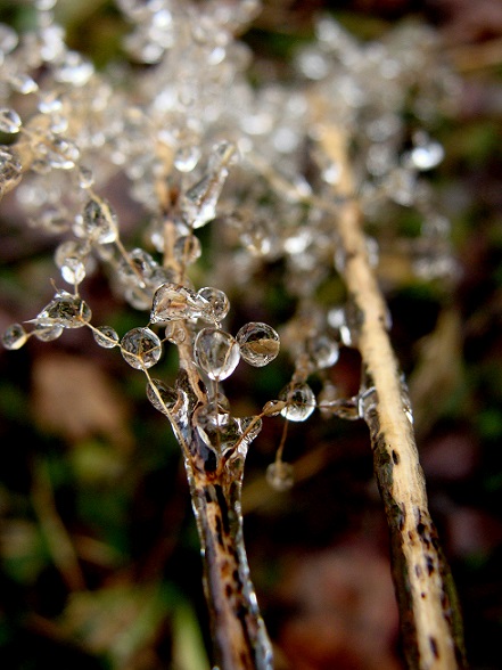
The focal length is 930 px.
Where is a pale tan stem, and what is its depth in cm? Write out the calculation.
Pixel: (396, 454)
Edge pixels: (332, 130), (437, 668)
Apparent span = sqrt((437 - 332)^2 + (668 - 130)^2) = 548 px
True span ≈ 8.1 cm
Distance = focal length * true span / apparent span = 930 * 8.1 / 548 = 13.7 cm
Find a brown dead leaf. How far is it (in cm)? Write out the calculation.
Pixel: (79, 400)
Edge pixels: (33, 366), (132, 441)
Apparent span = sqrt((132 - 33)^2 + (441 - 366)^2) = 124 px
True span ≈ 3.0 cm
Distance = focal length * true span / apparent span = 930 * 3.0 / 124 = 22.5 cm
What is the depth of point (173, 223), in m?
0.162
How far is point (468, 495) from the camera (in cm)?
20.3
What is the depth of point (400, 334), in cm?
22.5
